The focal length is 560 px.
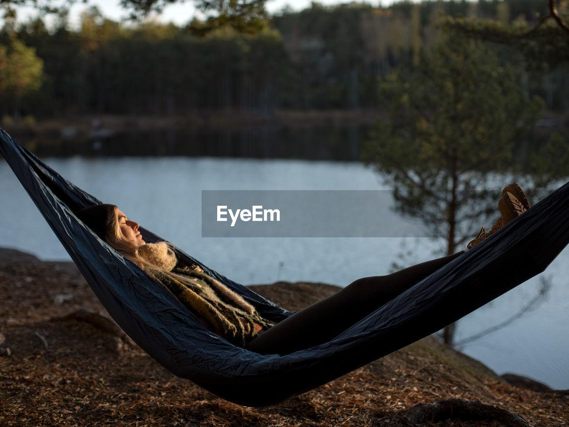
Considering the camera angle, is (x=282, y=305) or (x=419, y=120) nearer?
(x=282, y=305)

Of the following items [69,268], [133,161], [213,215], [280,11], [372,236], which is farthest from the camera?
[280,11]

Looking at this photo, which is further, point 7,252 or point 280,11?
point 280,11

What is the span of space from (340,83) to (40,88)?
18.6m

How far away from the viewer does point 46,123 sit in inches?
1010

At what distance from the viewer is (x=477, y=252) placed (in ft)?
4.75

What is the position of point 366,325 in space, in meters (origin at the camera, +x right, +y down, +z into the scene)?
(0.22, 0.30, 1.49)

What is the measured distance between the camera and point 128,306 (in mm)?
1690

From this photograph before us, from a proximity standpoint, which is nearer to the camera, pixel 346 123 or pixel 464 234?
pixel 464 234

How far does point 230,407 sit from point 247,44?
31.3 m

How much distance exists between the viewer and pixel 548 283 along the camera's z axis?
6038mm

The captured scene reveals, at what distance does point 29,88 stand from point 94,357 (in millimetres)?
25838

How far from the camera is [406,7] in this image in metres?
43.8

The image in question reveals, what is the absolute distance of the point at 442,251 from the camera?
539 cm

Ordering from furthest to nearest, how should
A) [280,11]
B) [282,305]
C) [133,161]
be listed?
[280,11]
[133,161]
[282,305]

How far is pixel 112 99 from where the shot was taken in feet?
109

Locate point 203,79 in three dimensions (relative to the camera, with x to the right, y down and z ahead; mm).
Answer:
(-4827, -7964, 33250)

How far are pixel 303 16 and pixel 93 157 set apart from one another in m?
30.7

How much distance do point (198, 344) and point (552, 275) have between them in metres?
5.40

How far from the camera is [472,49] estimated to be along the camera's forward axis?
4879mm

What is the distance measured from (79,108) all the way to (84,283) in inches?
1135

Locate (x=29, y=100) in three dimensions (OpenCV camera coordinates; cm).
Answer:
(-1196, -530, 2636)

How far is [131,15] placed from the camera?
12.0 feet
